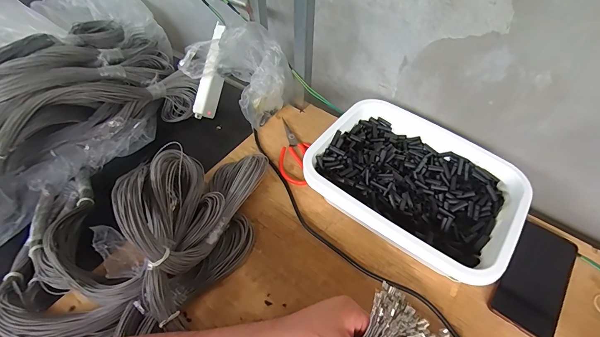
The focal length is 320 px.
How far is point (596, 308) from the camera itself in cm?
42.7

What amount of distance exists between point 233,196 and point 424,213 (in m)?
0.28

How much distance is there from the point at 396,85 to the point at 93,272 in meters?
0.58

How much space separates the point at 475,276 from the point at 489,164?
0.20 meters

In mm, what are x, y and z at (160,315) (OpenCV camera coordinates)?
(-166, 174, 378)

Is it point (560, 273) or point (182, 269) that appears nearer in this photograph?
point (182, 269)

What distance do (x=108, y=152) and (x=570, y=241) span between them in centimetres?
82.2

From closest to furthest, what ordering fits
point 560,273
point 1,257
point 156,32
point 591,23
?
point 591,23, point 560,273, point 1,257, point 156,32

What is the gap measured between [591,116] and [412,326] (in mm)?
381

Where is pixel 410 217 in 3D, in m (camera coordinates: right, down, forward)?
(0.156, 0.069, 0.448)

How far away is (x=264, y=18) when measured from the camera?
60.6 cm

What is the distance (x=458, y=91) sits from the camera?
0.52 meters

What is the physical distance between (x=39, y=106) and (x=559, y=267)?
84.0 cm

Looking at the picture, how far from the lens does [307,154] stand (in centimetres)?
47.2

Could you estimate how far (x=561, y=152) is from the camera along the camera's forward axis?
1.559ft

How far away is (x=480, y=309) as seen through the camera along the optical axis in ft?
1.39

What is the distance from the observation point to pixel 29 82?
0.55m

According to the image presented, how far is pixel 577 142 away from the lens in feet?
1.50

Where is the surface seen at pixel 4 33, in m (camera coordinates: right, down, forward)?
(-0.614, -0.280, 0.665)

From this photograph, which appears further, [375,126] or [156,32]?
[156,32]

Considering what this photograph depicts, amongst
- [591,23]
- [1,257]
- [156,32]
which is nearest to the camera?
[591,23]

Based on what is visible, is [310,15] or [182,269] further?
[310,15]

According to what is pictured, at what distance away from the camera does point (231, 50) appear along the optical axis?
57.3 cm
